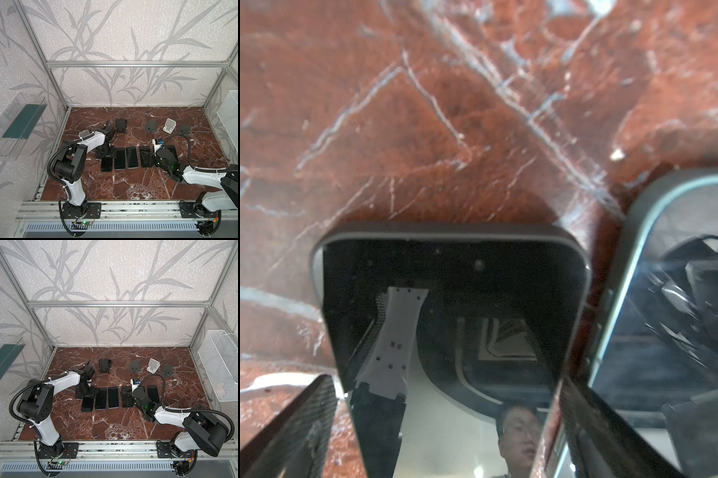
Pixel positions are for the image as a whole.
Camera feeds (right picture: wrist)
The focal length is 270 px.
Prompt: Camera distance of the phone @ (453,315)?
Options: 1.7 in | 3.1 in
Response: 3.1 in

